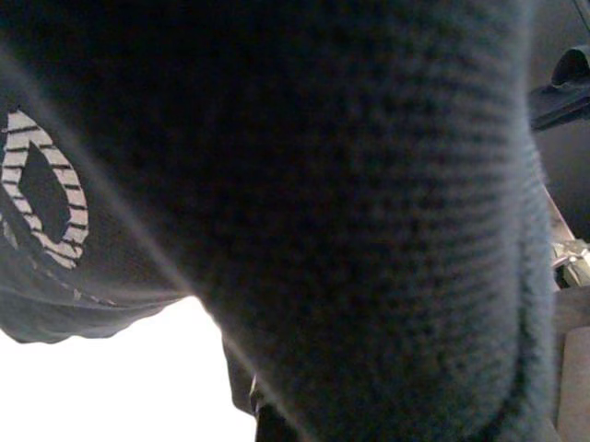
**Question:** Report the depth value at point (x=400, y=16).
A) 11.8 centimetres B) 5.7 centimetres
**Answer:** B

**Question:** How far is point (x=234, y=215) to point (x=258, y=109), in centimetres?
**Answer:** 1.9 centimetres

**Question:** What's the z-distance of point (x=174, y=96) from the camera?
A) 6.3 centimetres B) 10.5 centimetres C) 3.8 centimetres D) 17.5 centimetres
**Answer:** A

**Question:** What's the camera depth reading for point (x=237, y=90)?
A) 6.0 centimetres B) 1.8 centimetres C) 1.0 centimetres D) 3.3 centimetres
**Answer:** A

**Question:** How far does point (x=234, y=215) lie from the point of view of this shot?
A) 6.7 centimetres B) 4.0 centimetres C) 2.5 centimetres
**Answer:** A

